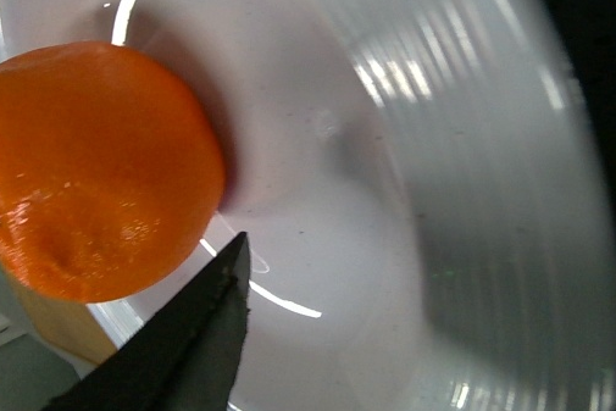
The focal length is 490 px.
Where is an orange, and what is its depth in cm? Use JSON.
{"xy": [84, 167], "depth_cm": 11.5}
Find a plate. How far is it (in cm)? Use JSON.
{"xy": [456, 142], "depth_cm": 6.9}
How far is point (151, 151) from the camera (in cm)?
12.3
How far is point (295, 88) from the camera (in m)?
0.115
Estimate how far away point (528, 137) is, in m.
0.062
